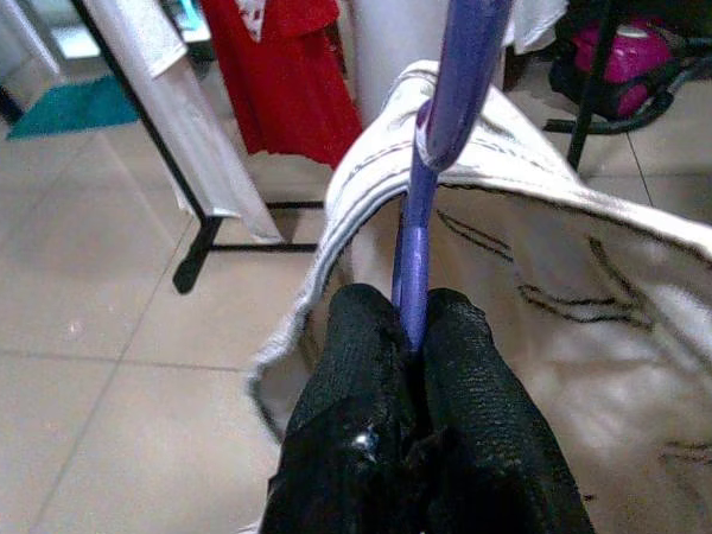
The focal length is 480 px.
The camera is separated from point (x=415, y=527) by 6.2 cm.
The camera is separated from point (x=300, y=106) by 78.0 cm.
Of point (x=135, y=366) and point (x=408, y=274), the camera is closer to point (x=408, y=274).
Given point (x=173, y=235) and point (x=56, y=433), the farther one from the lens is point (x=173, y=235).
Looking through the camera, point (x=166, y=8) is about 66.7 cm away.
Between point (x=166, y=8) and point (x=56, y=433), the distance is 74.3 cm.
